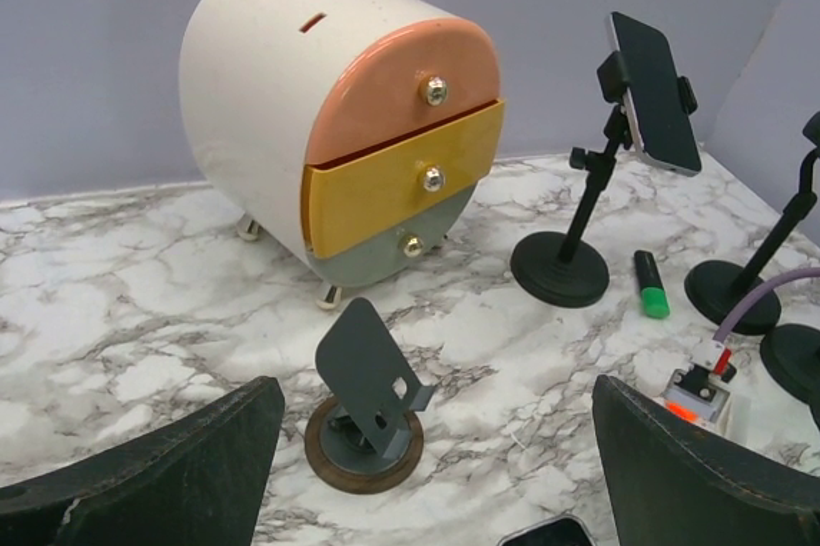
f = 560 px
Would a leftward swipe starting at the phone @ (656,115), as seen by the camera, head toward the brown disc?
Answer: yes
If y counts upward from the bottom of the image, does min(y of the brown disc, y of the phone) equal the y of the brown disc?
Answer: yes
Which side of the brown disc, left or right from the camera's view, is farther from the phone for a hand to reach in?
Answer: left
